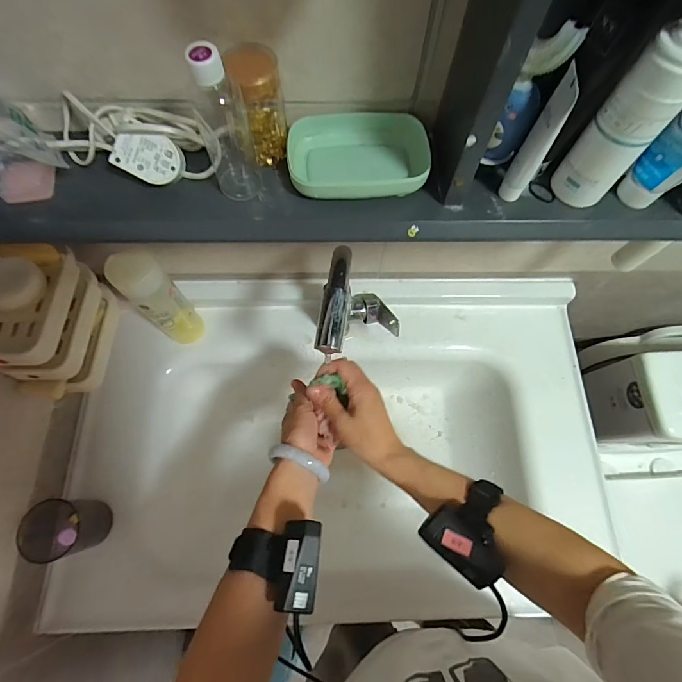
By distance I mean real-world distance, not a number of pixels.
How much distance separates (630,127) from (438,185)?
0.477 feet

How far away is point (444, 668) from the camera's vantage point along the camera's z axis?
1.304ft

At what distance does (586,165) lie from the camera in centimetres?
32.6

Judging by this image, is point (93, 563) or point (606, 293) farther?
point (606, 293)

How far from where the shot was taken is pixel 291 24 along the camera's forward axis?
0.300 meters

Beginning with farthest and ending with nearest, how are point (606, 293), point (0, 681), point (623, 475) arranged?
point (623, 475) > point (606, 293) > point (0, 681)

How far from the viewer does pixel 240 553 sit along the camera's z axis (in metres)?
0.369

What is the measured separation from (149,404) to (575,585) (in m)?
0.586

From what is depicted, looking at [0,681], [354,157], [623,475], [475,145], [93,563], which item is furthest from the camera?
[623,475]

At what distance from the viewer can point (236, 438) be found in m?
0.723

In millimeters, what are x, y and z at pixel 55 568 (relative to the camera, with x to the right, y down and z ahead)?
(-384, 305, 527)

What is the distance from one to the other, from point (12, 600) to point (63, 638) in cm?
12.7

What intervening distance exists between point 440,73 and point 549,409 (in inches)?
20.74

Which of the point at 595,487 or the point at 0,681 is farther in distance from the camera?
the point at 595,487

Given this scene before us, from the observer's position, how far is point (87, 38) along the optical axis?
309 millimetres

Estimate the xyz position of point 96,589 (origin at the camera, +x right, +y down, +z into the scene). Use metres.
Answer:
(-0.346, 0.351, 0.554)

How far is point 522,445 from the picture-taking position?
0.635 m

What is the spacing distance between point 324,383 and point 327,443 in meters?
0.085

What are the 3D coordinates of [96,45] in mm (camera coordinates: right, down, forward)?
(-196, -236, 314)

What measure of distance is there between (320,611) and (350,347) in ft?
1.485

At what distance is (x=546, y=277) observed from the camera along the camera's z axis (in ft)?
2.154

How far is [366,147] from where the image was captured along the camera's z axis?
1.249ft

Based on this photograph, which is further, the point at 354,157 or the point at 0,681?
the point at 0,681
